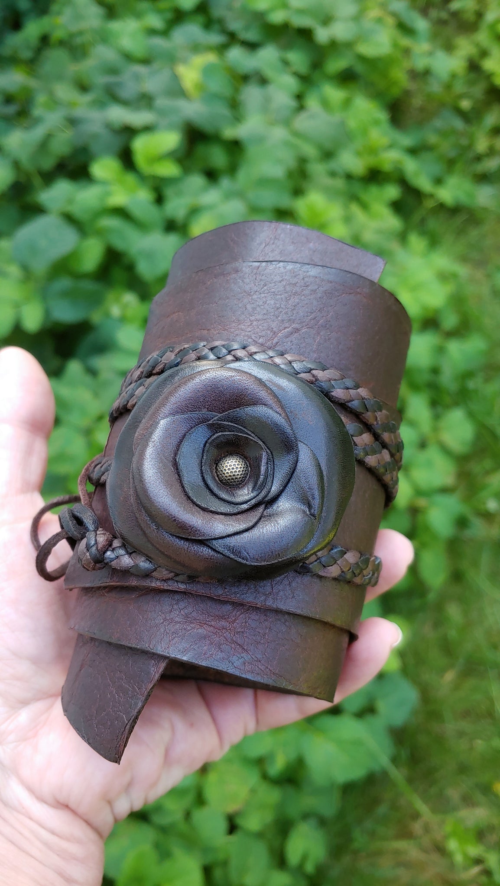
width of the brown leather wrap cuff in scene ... 8.4 cm
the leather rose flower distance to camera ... 22.4 cm
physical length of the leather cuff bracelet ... 16.0 cm
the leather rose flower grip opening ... 6.6 cm
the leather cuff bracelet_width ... 7.9 cm
